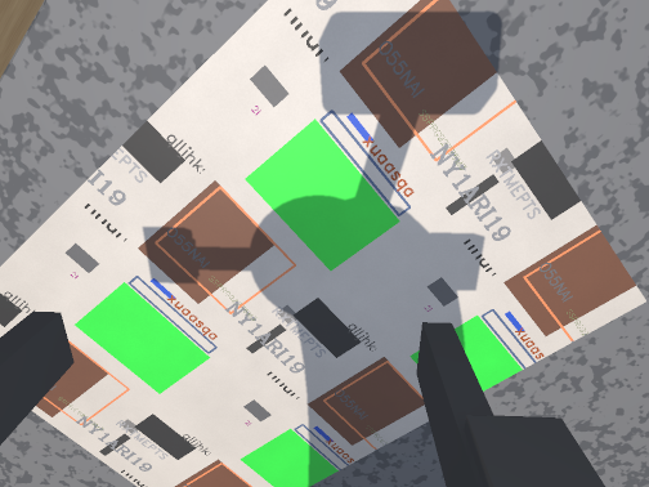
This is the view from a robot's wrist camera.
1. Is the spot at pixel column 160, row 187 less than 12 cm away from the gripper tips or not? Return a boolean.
True
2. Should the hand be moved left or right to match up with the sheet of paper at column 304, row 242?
Right
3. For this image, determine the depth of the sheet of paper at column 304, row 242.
17.4 cm
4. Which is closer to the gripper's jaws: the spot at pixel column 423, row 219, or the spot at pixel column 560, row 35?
The spot at pixel column 423, row 219
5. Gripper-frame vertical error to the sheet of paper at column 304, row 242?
Up 0.2 cm
